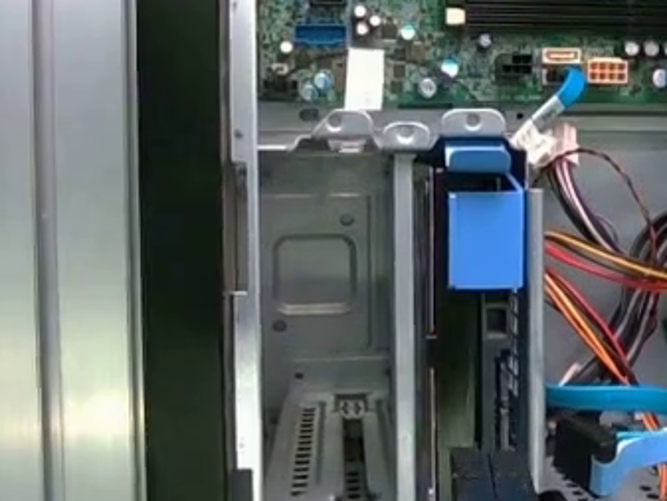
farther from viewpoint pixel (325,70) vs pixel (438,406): Pixel (325,70)
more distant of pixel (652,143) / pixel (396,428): Pixel (652,143)
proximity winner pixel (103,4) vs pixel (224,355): Pixel (224,355)
